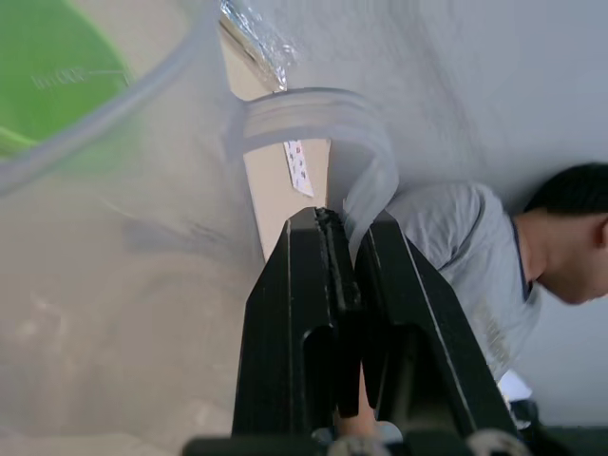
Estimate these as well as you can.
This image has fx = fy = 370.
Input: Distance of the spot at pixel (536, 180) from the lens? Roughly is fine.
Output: 87 cm.
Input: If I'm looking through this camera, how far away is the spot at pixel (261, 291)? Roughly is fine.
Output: 6 cm.
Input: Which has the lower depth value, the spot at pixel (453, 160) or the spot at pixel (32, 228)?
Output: The spot at pixel (32, 228).
